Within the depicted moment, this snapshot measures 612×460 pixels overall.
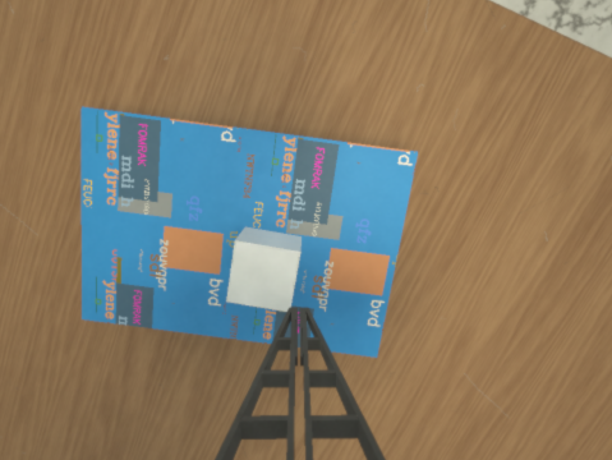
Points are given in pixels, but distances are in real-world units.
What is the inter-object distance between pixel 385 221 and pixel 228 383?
0.573ft

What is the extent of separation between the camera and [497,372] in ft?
0.90

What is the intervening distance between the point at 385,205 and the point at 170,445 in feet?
0.84

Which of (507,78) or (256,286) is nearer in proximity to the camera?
(256,286)

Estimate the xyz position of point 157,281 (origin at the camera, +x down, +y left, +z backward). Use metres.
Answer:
(0.033, 0.095, -0.229)

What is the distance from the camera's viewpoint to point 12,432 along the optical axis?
28.9 centimetres

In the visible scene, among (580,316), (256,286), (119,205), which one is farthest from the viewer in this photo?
(580,316)

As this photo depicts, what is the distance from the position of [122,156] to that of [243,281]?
106 mm

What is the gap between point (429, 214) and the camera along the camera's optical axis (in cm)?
24.8

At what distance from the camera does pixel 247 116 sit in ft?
0.77

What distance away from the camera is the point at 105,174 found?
0.21 meters

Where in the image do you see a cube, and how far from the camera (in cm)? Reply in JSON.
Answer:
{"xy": [263, 268], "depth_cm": 19.0}

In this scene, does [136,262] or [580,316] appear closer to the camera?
[136,262]

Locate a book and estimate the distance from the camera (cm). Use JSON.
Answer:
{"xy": [217, 189], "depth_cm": 21.6}

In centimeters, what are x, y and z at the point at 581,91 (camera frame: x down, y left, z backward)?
(-8.7, -17.4, -23.0)

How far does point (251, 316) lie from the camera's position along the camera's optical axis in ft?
0.77

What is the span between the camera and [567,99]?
0.23 meters

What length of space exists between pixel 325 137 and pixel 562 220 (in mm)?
171

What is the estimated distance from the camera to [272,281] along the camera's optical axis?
192mm
